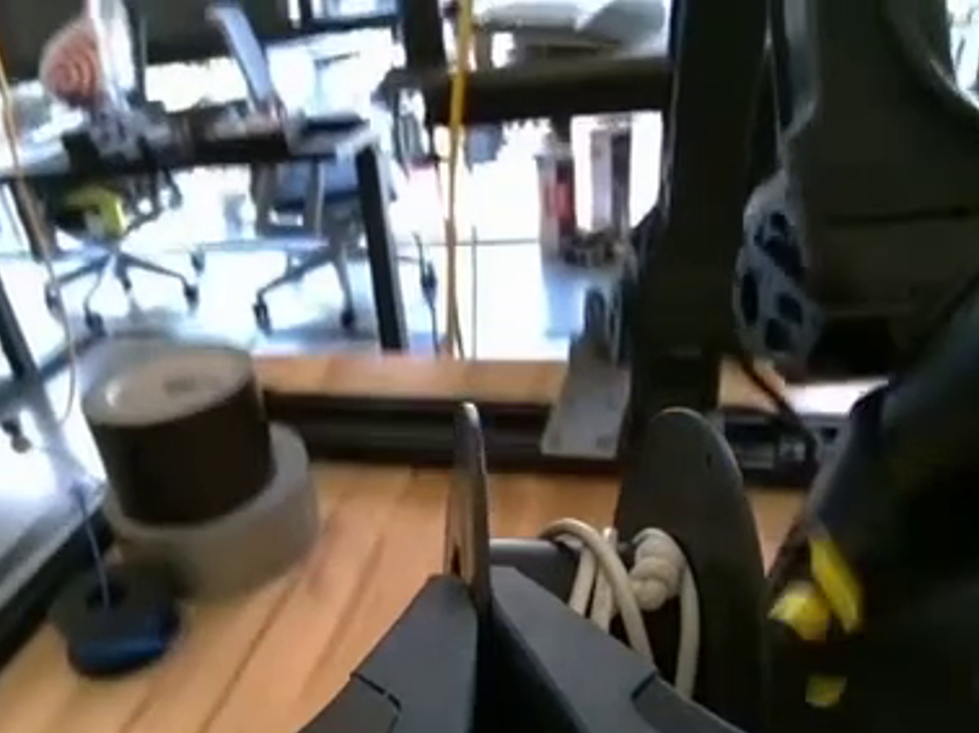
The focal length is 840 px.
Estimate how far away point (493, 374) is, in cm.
69.7
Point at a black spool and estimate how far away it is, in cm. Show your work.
Location: (172, 407)
Endpoints: (100, 450), (263, 409)
Apparent size = √((263 - 100)² + (450 - 409)²) = 168 px
Real size ≈ 9.8 cm
Depth = focal length × real size / apparent size = 840 × 9.8 / 168 = 49.0 cm
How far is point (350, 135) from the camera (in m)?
1.886
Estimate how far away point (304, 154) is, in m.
1.808
